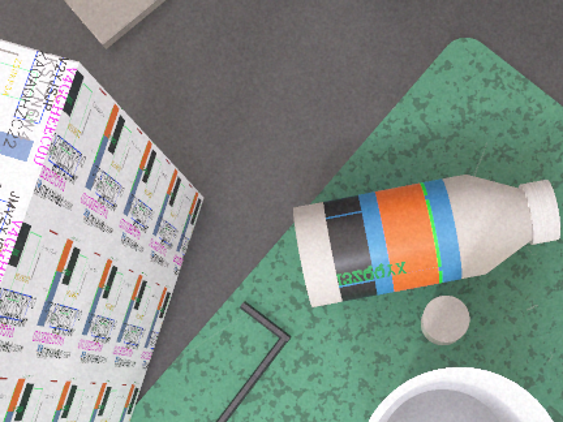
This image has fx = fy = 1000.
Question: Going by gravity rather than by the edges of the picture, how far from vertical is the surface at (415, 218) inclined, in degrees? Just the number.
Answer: 80

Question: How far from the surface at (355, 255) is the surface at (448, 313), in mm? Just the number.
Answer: 55

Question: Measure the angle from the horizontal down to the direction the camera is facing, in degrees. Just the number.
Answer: 78

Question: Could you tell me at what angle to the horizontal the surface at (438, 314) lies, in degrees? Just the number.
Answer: 0

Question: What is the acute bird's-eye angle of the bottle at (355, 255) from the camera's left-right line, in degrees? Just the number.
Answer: 10

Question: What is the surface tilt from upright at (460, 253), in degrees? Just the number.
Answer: 52

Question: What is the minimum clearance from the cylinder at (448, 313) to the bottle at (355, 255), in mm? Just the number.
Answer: 7

